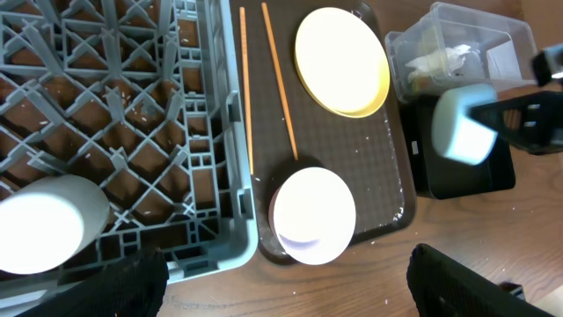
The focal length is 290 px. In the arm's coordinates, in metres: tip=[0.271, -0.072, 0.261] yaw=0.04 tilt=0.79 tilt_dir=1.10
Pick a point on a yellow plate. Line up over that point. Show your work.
Yellow plate: at (340, 60)
Where the gripper would land: (180, 230)
Error right in the image ≈ 0.230 m
Error up in the image ≈ 0.273 m
Image right, in the arm's axes = (cos(yaw), sin(yaw)) = (cos(0.04), sin(0.04)) = (0.999, 0.040)
Image up, in the arm's axes = (-sin(yaw), cos(yaw)) = (-0.040, 0.999)
Move = error right × image right + error up × image up = 0.230 × (0.999, 0.040) + 0.273 × (-0.040, 0.999) = (0.219, 0.282) m
Target = tip + move = (0.271, -0.072) + (0.219, 0.282) = (0.490, 0.210) m
Distance to move = √(0.219² + 0.282²) = 0.357 m
Lined up before the move (within 0.02 m)? 0.357 ≥ 0.02, so no
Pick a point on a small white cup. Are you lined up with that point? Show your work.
Small white cup: at (55, 212)
Where the gripper would land: (180, 230)
Error right in the image ≈ -0.097 m
Error up in the image ≈ 0.016 m
Image right, in the arm's axes = (cos(yaw), sin(yaw)) = (cos(0.04), sin(0.04)) = (0.999, 0.040)
Image up, in the arm's axes = (-sin(yaw), cos(yaw)) = (-0.040, 0.999)
Move = error right × image right + error up × image up = -0.097 × (0.999, 0.040) + 0.016 × (-0.040, 0.999) = (-0.098, 0.012) m
Target = tip + move = (0.271, -0.072) + (-0.098, 0.012) = (0.173, -0.060) m
Distance to move = √((-0.098)² + 0.012²) = 0.099 m
Lined up (within 0.02 m)? 0.099 ≥ 0.02, so no
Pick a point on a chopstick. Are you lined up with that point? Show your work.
Chopstick: at (282, 89)
Where the gripper would land: (180, 230)
Error right in the image ≈ 0.125 m
Error up in the image ≈ 0.199 m
Image right, in the arm's axes = (cos(yaw), sin(yaw)) = (cos(0.04), sin(0.04)) = (0.999, 0.040)
Image up, in the arm's axes = (-sin(yaw), cos(yaw)) = (-0.040, 0.999)
Move = error right × image right + error up × image up = 0.125 × (0.999, 0.040) + 0.199 × (-0.040, 0.999) = (0.117, 0.204) m
Target = tip + move = (0.271, -0.072) + (0.117, 0.204) = (0.388, 0.132) m
Distance to move = √(0.117² + 0.204²) = 0.235 m
Lined up (within 0.02 m)? 0.235 ≥ 0.02, so no
